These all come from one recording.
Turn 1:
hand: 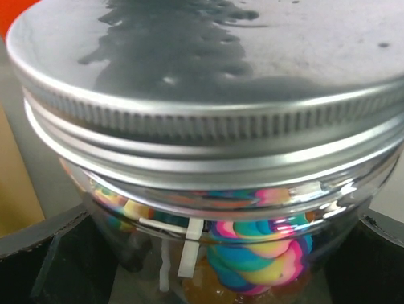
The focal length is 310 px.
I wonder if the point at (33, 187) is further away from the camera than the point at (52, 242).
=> Yes
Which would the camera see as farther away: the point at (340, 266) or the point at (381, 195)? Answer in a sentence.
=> It's the point at (381, 195).
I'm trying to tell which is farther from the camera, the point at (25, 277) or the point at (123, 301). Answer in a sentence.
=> The point at (123, 301) is further away.
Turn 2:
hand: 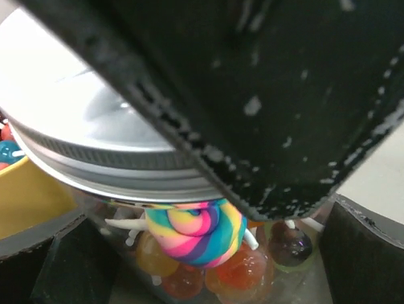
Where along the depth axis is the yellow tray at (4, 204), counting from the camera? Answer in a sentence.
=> It's roughly 115 mm from the lens.
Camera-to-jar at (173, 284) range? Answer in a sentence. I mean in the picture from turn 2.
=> That's 99 mm.
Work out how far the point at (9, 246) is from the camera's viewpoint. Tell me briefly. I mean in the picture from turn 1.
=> About 80 mm from the camera.
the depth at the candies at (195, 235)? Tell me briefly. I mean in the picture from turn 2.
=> 71 mm or so.
